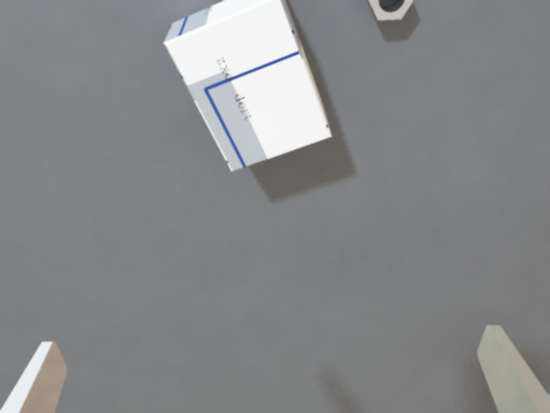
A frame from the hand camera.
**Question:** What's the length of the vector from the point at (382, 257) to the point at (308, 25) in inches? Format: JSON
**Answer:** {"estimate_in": 5.6}

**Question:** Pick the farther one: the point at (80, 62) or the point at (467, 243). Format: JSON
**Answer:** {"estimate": "point at (467, 243)"}

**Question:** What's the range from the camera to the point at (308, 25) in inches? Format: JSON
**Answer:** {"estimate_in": 8.0}

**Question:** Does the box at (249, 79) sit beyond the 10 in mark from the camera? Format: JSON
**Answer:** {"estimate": false}

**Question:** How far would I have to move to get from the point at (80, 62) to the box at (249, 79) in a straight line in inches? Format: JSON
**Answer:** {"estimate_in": 3.1}

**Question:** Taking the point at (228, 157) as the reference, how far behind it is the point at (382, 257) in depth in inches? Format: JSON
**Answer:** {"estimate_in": 2.9}

